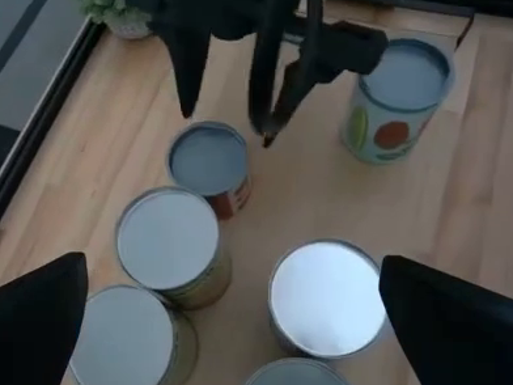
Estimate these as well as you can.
Prompt: Of the two, the small blue-grey-topped can at pixel (x=401, y=93) and the silver-topped can at pixel (x=325, y=300), which is closest to the camera?
Response: The silver-topped can

Prompt: Please work out how wide the small blue-grey-topped can at pixel (x=401, y=93) is.
Response: About 57 millimeters

Prompt: The length of the small blue-grey-topped can at pixel (x=401, y=93) is what?
Response: About 99 millimeters

